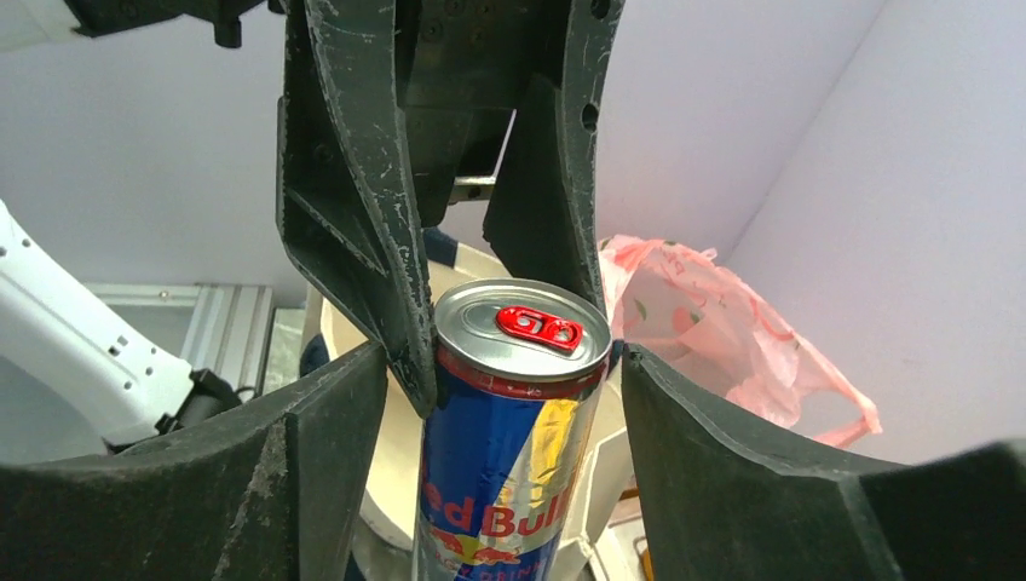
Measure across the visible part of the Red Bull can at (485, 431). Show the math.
True size ≈ 4.4 cm
Opposite edges: (425, 425), (585, 441)
Apparent size = √((585 − 425)² + (441 − 425)²) = 161 px
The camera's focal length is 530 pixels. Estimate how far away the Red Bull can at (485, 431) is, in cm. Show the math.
Distance from the camera = focal length × true size / apparent size = 530 × 4.4 / 161 = 14.5 cm
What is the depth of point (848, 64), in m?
0.69
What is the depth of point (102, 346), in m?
0.37
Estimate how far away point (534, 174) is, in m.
0.18
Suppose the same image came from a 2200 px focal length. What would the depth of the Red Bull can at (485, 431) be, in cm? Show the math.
Distance from the camera = focal length × true size / apparent size = 2200 × 4.4 / 161 = 60.1 cm
